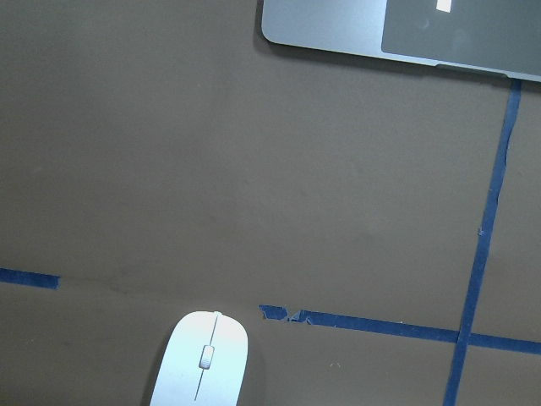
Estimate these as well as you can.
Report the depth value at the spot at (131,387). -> ~0.285 meters
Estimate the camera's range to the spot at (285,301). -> ~0.289 meters
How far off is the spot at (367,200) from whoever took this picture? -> ~0.288 meters
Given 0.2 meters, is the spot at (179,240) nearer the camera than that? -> No
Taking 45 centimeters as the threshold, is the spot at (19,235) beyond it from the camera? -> No
